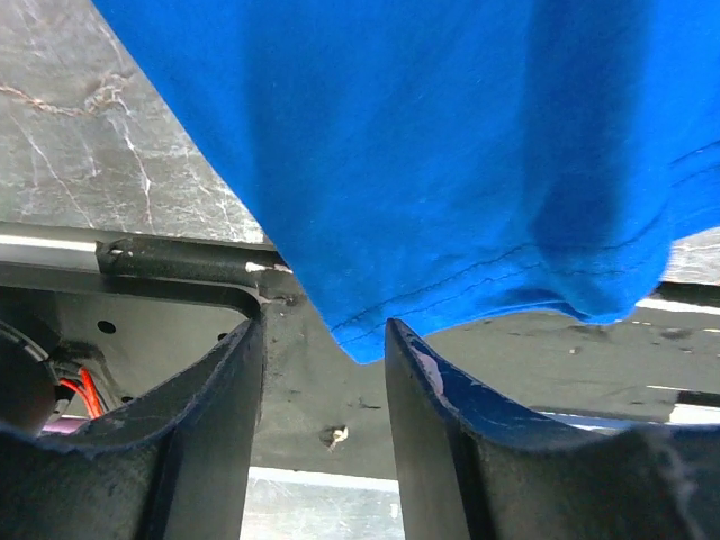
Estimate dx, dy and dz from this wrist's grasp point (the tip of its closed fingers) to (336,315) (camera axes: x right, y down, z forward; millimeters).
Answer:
(5, -4, 11)

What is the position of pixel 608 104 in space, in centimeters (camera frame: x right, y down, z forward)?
(5.3, -3.5, 10.7)

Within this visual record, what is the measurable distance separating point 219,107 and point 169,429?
80 mm

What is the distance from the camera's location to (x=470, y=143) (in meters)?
0.12

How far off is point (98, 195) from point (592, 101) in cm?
12.9

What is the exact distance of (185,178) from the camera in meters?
0.13

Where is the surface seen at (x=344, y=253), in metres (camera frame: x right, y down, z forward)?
(-0.005, -0.005, 0.145)

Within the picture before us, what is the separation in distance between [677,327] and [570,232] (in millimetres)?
71

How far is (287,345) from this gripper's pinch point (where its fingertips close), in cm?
2.6

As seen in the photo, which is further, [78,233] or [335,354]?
[335,354]

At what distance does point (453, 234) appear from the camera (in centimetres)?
13.9

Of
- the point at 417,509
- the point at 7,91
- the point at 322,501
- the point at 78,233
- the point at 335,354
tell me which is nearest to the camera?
the point at 417,509

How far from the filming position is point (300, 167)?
0.418 ft

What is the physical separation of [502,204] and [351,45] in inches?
2.23

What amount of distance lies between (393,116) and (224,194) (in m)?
0.05

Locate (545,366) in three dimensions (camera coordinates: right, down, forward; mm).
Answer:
(65, 34, 176)

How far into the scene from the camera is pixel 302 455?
209 mm

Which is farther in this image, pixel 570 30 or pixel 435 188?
pixel 435 188

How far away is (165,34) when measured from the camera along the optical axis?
0.11 meters

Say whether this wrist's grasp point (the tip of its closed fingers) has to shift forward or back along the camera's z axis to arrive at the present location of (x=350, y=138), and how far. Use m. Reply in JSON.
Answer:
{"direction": "back", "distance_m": 0.026}

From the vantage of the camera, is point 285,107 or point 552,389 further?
point 552,389

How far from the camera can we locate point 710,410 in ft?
0.63

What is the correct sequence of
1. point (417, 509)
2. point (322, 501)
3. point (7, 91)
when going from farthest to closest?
point (322, 501) > point (7, 91) > point (417, 509)

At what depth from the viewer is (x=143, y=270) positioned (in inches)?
5.94

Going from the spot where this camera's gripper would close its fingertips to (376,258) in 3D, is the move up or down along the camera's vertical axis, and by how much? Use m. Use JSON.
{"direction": "up", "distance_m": 0.023}

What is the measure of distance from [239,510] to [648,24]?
13.3 centimetres

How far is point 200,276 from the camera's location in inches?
6.01
